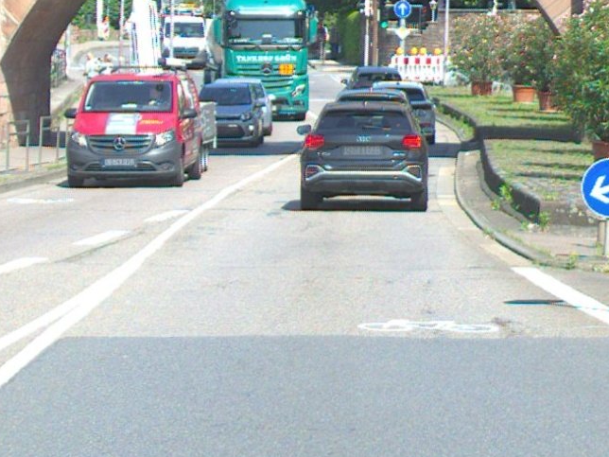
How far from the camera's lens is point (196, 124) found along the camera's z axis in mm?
53446

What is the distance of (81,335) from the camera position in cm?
2166

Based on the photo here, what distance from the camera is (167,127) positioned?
53.4 metres

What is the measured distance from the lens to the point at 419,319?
23.6 m

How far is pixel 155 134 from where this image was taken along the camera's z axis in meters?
53.3

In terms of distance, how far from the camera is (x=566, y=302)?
25825mm

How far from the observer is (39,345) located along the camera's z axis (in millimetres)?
20769
